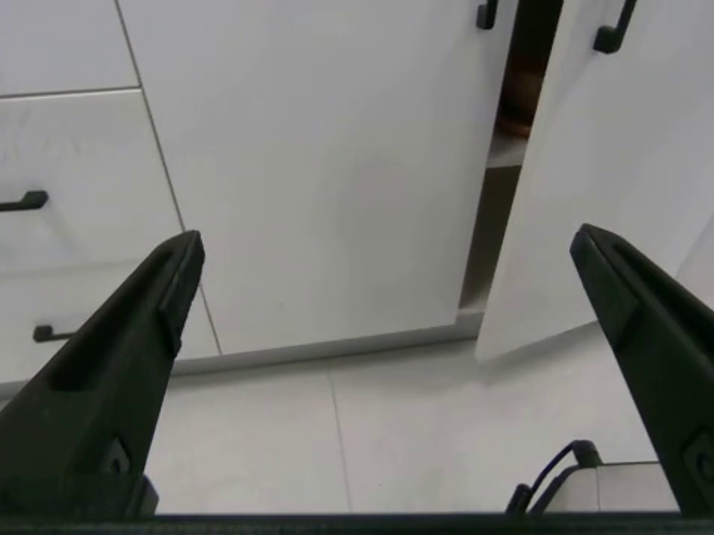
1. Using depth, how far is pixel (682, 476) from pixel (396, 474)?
68.3 centimetres
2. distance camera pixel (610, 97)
51.5 centimetres
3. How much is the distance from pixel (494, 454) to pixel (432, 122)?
50.2 centimetres
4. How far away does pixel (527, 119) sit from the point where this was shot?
67.1 centimetres
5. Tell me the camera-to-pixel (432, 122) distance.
56.7 centimetres
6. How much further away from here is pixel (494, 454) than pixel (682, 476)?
65.2 centimetres
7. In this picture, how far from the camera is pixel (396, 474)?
71.5 centimetres
